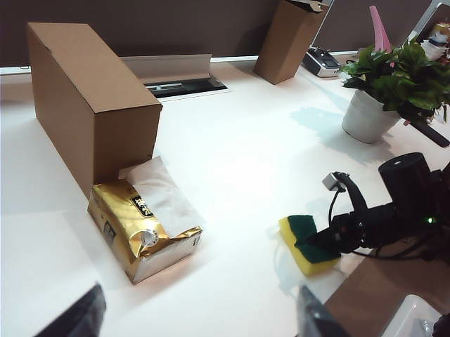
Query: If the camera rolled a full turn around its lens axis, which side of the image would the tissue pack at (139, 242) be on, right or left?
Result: left
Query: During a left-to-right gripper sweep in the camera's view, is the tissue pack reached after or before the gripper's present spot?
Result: before
